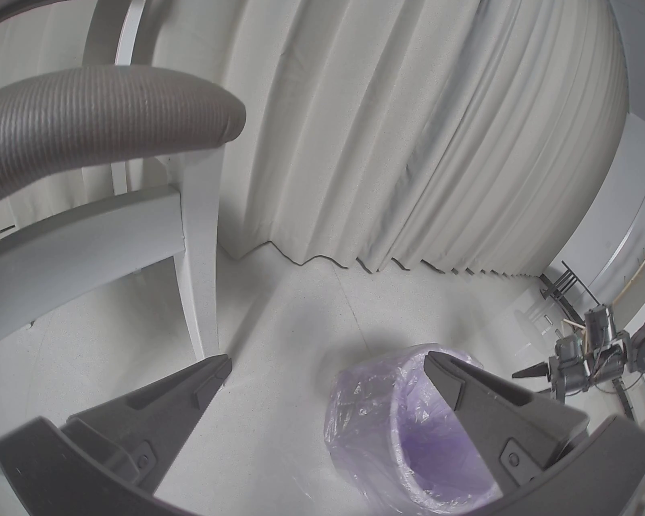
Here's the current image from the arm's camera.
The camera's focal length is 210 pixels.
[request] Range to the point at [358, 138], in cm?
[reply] It's roughly 47.3 cm from the lens.
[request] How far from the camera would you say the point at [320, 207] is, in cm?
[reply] Somewhere near 53.8 cm.
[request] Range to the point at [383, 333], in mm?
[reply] Estimated at 586 mm.
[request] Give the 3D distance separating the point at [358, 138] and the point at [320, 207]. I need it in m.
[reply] About 0.200 m apart.
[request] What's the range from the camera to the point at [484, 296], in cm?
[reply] That's 100.7 cm.
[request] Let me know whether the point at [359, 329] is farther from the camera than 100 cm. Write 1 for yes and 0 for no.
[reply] 0
